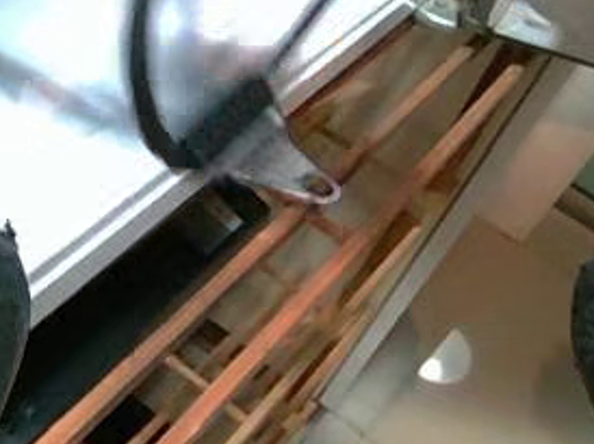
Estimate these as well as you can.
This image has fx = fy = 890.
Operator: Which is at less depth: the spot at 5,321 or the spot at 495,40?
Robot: the spot at 5,321
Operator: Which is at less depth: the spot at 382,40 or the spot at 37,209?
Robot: the spot at 37,209
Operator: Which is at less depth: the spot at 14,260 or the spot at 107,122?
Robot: the spot at 14,260
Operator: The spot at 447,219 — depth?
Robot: 0.747 meters
